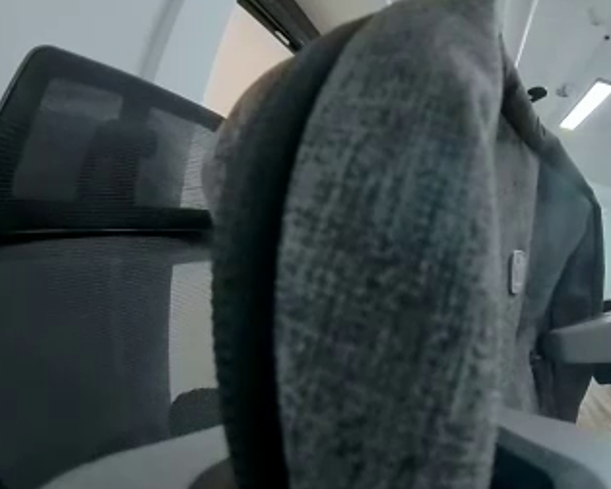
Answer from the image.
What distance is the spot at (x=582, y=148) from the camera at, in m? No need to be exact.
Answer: ~3.17 m
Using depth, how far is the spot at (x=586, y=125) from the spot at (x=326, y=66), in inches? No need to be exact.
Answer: ~217 in
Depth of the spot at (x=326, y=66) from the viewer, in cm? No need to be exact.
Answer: ~7 cm
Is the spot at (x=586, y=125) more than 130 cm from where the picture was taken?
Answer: yes
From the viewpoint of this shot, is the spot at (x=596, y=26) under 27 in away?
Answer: no
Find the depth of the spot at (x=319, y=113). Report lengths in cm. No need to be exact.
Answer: ~7 cm
